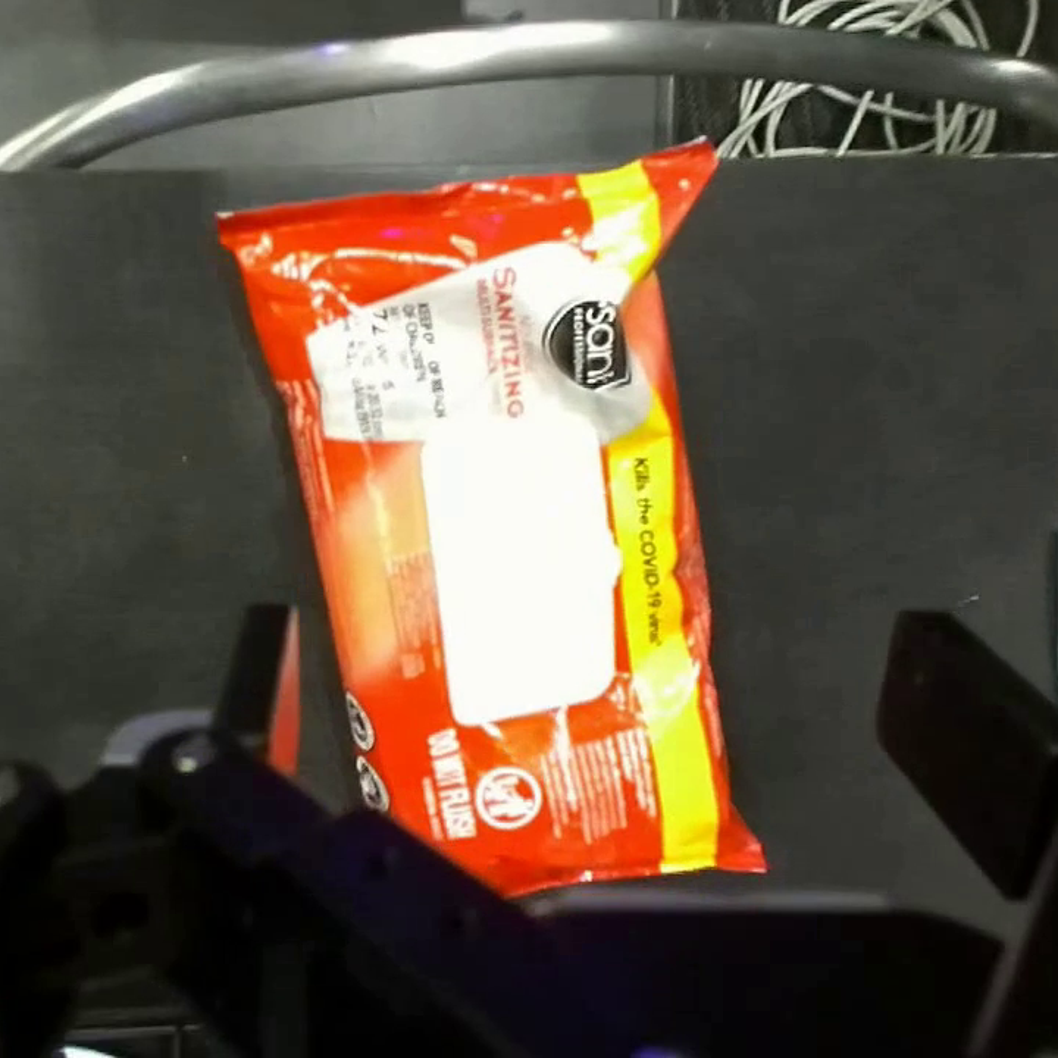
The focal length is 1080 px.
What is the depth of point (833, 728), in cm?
47.4
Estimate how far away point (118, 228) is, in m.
0.366
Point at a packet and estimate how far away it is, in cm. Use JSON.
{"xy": [456, 303], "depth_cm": 35.3}
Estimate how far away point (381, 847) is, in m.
0.092
